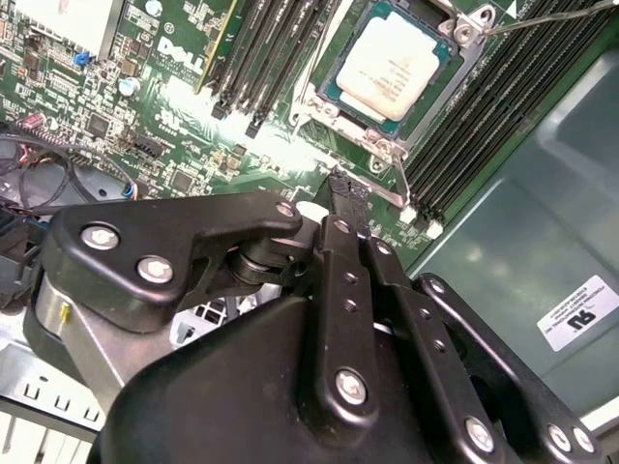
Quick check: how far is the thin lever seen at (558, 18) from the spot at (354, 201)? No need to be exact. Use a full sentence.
In the real scene, the thin lever seen at (558, 18) and the spot at (354, 201) are separated by 104 mm, point to point.

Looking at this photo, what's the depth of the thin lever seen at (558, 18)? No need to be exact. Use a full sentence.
The depth of the thin lever seen at (558, 18) is 145 mm.

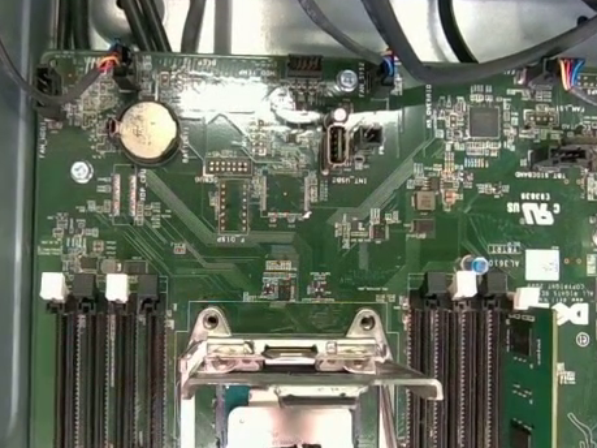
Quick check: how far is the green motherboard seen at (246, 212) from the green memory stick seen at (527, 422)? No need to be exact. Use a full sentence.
In the real scene, the green motherboard seen at (246, 212) and the green memory stick seen at (527, 422) are separated by 118 mm, point to point.

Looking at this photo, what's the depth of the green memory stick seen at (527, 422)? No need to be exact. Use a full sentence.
The depth of the green memory stick seen at (527, 422) is 169 mm.

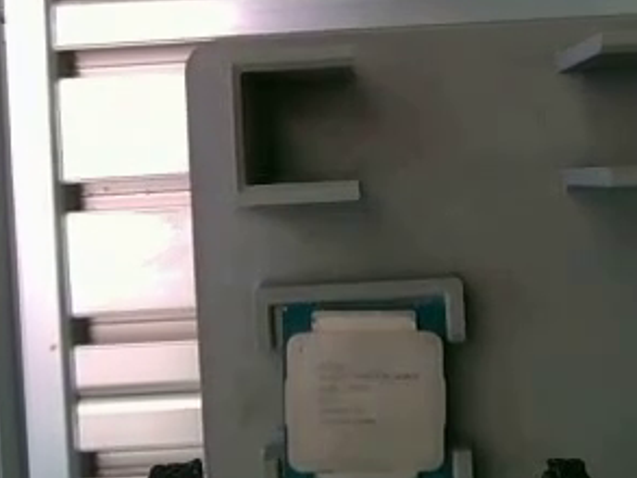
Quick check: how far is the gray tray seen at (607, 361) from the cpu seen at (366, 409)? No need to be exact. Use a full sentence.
In the real scene, the gray tray seen at (607, 361) and the cpu seen at (366, 409) are separated by 73 mm, point to point.

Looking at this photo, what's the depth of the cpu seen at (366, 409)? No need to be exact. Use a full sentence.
The depth of the cpu seen at (366, 409) is 239 mm.

